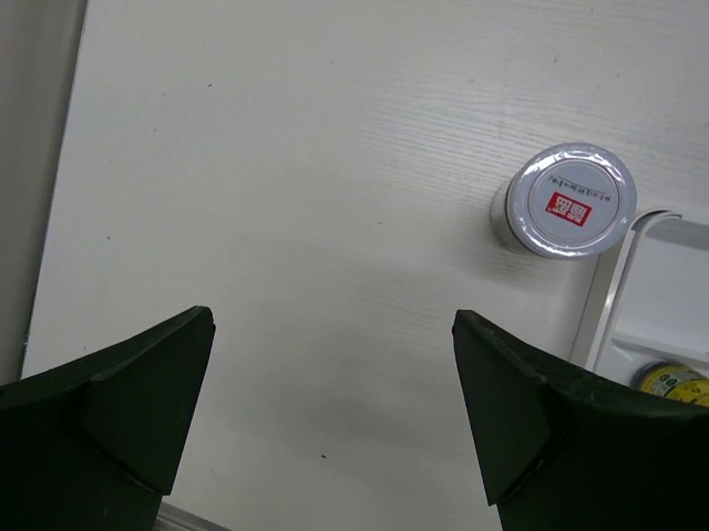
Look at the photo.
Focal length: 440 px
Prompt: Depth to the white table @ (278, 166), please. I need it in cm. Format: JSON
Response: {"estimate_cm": 35.4}

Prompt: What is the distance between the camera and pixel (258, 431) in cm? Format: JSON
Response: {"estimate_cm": 37.2}

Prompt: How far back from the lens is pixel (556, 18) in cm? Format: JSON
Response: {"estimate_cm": 30.5}

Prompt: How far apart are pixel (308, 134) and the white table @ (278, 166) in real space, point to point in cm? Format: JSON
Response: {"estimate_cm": 3.5}

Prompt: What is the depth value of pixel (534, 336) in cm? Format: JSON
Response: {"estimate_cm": 32.1}

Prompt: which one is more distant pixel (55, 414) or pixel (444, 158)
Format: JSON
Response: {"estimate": "pixel (444, 158)"}

